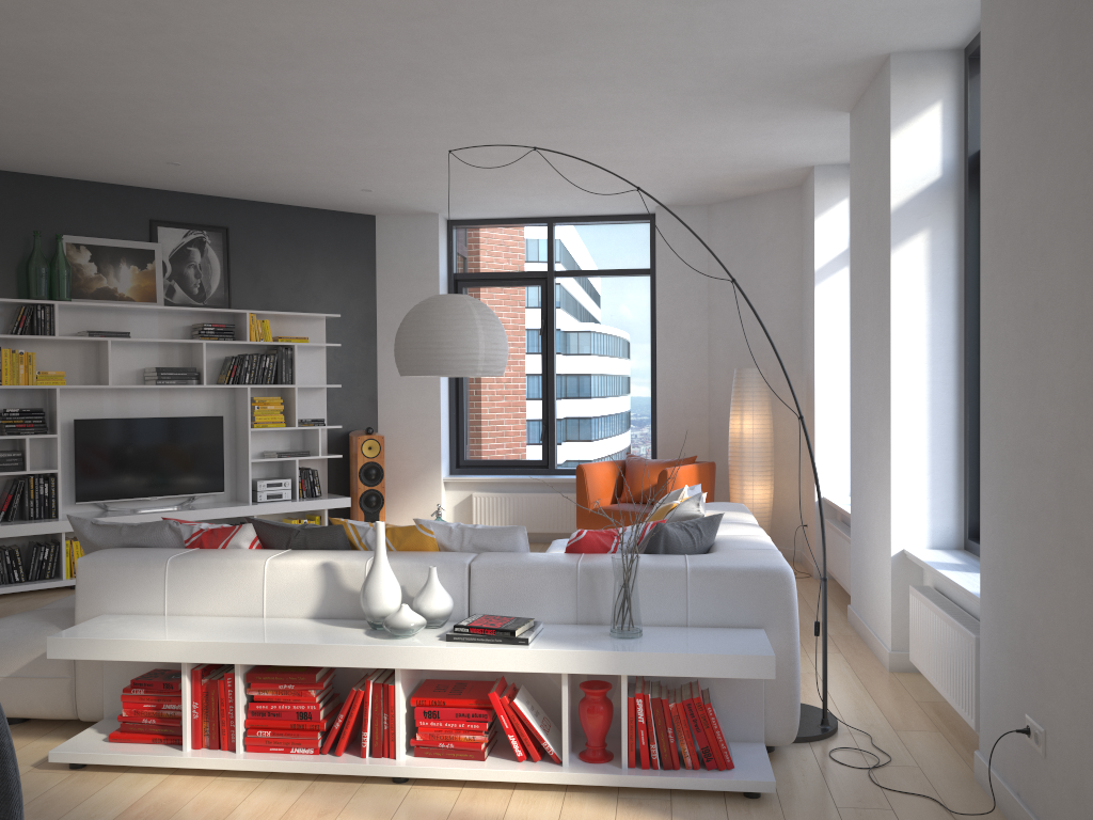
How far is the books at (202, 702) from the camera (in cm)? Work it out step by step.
Edges: (215, 664), (191, 748)
Real size ≈ 32.9 cm
Size in pixels = √((215 − 191)² + (748 − 664)²) = 87 px
Focal length ≈ 950 px
Distance from the camera = focal length × real size / size in pixels = 950 × 32.9 / 87 = 359.3 cm
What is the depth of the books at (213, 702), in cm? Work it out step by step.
Edges: (219, 666), (209, 748)
Real size ≈ 31.0 cm
Size in pixels = √((219 − 209)² + (748 − 666)²) = 83 px
Distance from the camera = focal length × real size / size in pixels = 950 × 31.0 / 83 = 354.8 cm
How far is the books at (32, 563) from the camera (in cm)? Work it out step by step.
Edges: (34, 542), (29, 581)
Real size ≈ 28.2 cm
Size in pixels = √((34 − 29)² + (581 − 542)²) = 39 px
Distance from the camera = focal length × real size / size in pixels = 950 × 28.2 / 39 = 686.9 cm
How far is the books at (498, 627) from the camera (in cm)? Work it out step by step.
Edges: (457, 623), (532, 628)
Real size ≈ 27.0 cm
Size in pixels = √((532 − 457)² + (628 − 623)²) = 75 px
Distance from the camera = focal length × real size / size in pixels = 950 × 27.0 / 75 = 342.0 cm
